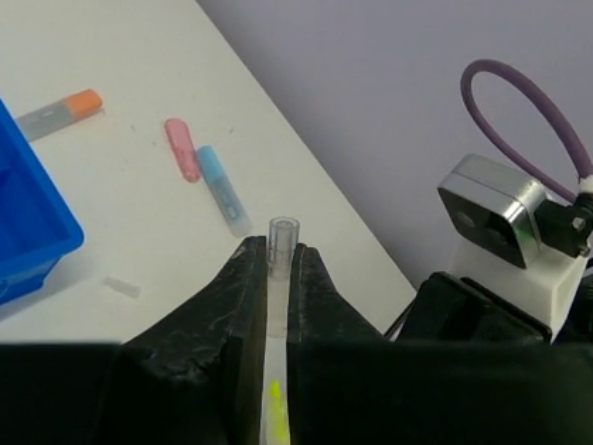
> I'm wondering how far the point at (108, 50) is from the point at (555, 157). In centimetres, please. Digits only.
56.8
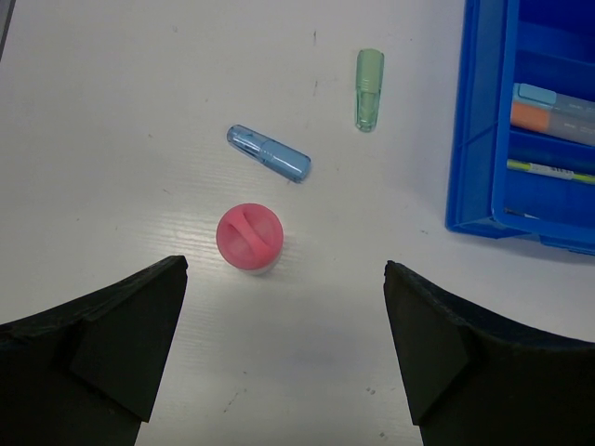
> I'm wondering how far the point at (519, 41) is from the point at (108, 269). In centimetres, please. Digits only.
48.6
